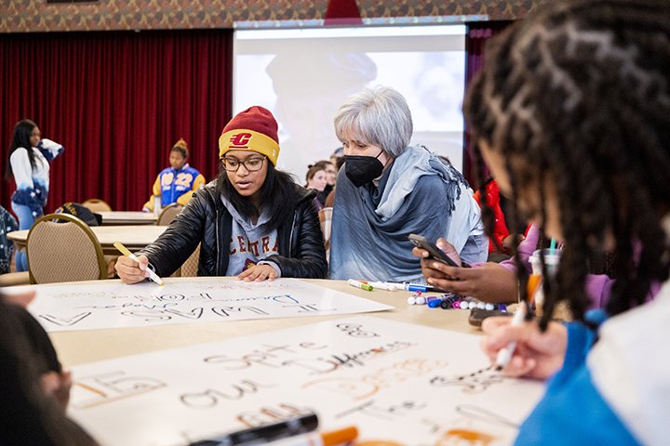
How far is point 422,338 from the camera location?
93 centimetres

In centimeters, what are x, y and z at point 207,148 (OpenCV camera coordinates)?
(-162, -95, 813)

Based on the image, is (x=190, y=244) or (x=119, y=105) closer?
(x=190, y=244)

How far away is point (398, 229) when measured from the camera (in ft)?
7.04

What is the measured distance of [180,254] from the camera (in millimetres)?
1880

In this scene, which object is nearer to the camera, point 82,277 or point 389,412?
point 389,412

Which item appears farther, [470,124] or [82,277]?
[82,277]

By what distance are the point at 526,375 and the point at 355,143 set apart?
146cm

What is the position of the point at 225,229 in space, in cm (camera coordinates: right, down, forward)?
(-34, 2, 200)

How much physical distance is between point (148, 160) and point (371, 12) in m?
3.43

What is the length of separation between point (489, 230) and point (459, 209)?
4.99 feet

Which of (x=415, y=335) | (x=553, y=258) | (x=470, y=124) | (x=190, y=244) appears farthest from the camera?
(x=190, y=244)

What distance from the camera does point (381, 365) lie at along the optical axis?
0.79 meters

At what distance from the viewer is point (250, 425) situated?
1.92 feet

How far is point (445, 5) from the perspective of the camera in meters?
7.13

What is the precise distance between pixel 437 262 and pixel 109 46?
799 cm

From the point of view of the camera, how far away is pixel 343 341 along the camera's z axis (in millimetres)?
912

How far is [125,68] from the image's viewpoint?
27.0ft

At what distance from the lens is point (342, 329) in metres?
0.99

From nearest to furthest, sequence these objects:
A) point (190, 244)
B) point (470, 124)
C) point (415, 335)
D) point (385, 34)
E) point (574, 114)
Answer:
point (574, 114) < point (470, 124) < point (415, 335) < point (190, 244) < point (385, 34)

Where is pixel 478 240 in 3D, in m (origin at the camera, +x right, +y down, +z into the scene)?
(0.50, 0.06, 2.25)

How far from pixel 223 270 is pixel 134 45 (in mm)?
6939

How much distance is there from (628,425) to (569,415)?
0.13 ft
